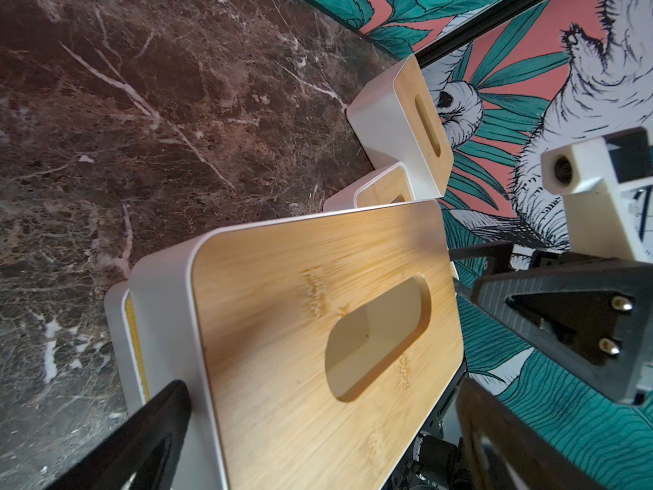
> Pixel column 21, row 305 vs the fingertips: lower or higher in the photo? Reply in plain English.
In the photo, pixel column 21, row 305 appears higher than the fingertips.
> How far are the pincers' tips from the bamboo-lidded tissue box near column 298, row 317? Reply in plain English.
I'd put it at 1.0 inches.
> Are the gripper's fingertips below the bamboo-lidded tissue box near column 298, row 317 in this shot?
Yes.
